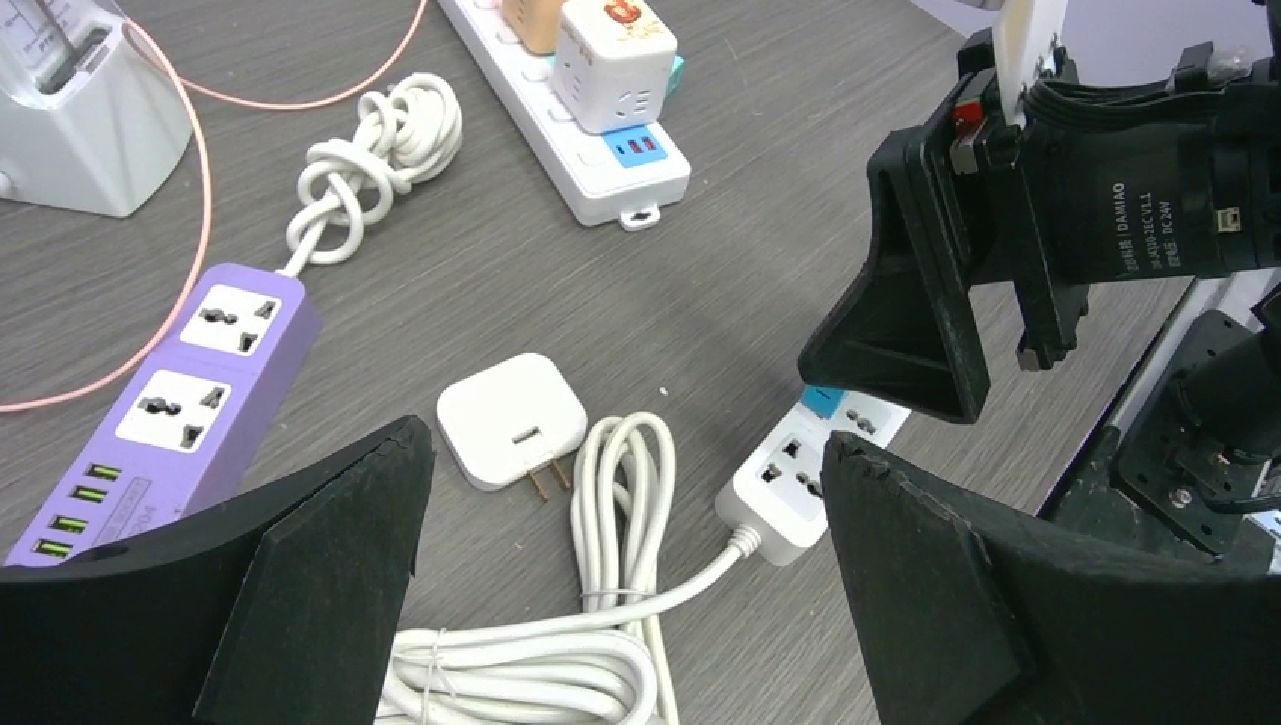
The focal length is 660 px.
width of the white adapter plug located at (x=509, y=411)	65 millimeters
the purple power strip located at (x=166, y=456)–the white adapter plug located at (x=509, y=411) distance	143 millimeters
